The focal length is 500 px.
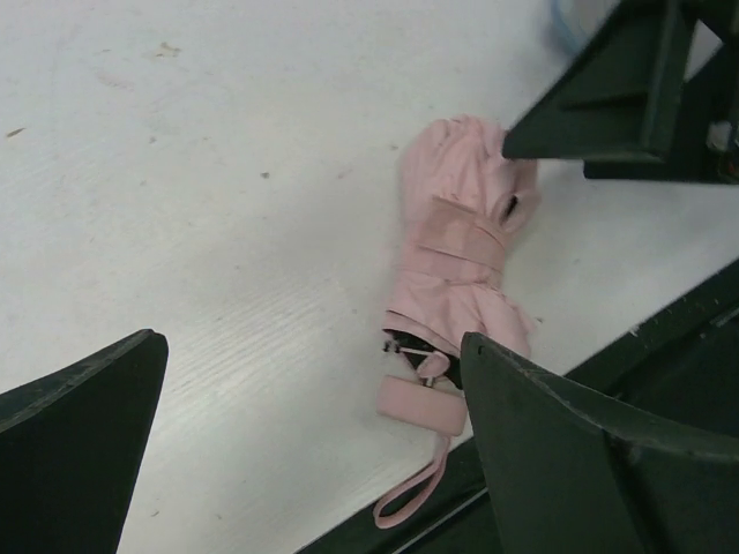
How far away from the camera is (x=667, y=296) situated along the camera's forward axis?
14.04 inches

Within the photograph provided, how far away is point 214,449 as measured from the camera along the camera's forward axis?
0.30 meters

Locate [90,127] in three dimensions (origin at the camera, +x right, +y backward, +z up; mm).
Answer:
(-202, -345, 109)

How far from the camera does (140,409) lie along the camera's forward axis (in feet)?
0.41

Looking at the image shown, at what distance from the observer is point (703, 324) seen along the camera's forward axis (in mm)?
355

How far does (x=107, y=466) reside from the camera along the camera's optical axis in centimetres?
10.7

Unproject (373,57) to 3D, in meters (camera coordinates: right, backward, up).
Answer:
(0.002, -0.379, 0.166)

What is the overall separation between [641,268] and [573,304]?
5.6 cm

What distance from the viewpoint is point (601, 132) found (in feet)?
0.73

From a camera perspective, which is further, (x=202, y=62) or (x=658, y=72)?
(x=202, y=62)

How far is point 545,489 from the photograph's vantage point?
92 mm

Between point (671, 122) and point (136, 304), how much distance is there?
1.001 ft

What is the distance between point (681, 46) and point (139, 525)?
0.36 m

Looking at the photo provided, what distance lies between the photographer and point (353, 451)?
312mm

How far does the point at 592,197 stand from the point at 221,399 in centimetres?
29.2

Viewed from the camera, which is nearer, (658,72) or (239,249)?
(658,72)
